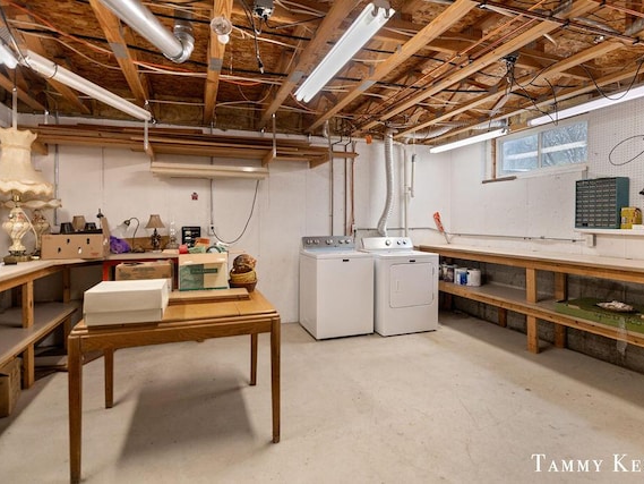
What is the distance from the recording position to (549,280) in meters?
4.03

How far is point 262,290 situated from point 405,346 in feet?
6.12

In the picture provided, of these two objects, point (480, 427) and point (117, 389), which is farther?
point (117, 389)

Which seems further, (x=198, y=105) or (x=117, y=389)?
(x=198, y=105)

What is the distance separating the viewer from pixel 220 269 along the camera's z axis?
7.82ft

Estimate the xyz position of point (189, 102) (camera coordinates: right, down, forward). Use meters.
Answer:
(-1.48, -1.56, 4.09)

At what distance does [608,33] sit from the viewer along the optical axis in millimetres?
2129

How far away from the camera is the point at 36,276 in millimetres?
2785

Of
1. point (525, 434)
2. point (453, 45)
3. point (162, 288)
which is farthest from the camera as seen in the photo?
point (453, 45)

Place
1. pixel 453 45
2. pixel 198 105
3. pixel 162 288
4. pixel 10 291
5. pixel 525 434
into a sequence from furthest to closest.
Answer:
pixel 198 105 → pixel 10 291 → pixel 453 45 → pixel 525 434 → pixel 162 288

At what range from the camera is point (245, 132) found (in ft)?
14.7

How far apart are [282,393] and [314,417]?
404mm

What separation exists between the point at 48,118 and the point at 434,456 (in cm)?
458

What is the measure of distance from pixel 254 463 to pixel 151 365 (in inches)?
70.3

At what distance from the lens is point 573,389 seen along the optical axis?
9.06ft

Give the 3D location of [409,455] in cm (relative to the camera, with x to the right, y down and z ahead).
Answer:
(48, 117, 200)

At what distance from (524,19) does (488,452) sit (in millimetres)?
2607

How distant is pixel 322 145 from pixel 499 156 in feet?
7.63

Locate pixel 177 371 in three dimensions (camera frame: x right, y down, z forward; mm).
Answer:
(-1245, 1110, 3151)

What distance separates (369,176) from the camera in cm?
503

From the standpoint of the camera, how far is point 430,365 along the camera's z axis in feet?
10.6

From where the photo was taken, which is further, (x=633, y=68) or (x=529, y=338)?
(x=529, y=338)

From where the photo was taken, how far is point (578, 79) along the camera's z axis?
319 centimetres
